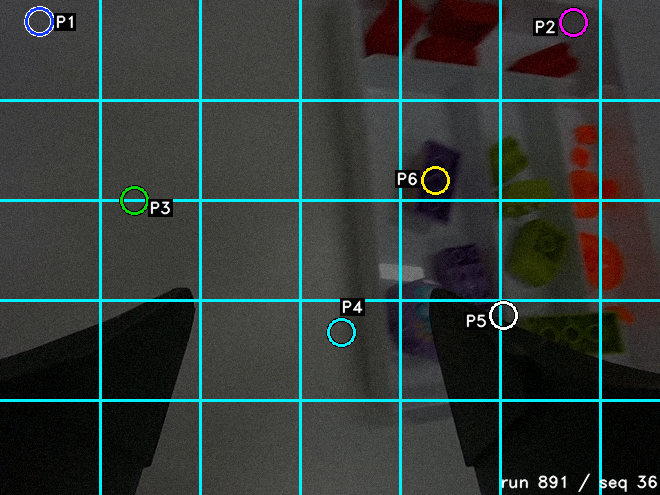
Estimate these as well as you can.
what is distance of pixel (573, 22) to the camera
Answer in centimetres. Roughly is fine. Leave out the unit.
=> 39
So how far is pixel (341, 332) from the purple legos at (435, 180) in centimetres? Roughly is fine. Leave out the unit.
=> 14
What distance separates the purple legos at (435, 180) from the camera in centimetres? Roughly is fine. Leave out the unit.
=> 32
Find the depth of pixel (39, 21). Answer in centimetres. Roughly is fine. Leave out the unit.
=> 27
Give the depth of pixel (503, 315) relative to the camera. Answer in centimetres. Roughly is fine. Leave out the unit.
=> 30
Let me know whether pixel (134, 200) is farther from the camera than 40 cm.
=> nope
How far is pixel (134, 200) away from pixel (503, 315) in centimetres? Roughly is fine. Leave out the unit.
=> 27
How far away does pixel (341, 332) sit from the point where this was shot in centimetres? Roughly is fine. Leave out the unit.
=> 29
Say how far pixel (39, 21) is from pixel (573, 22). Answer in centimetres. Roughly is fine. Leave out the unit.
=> 45
